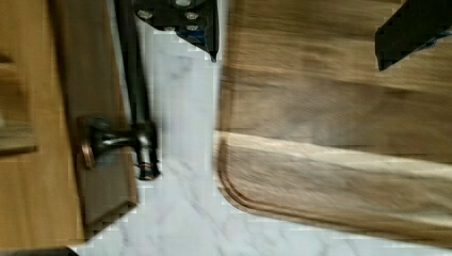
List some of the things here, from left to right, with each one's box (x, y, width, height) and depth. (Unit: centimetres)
wooden drawer: [0, 0, 136, 250], 28.9 cm
dark bronze handle: [79, 0, 81, 180], 31.0 cm
wooden cutting board: [217, 0, 235, 246], 36.5 cm

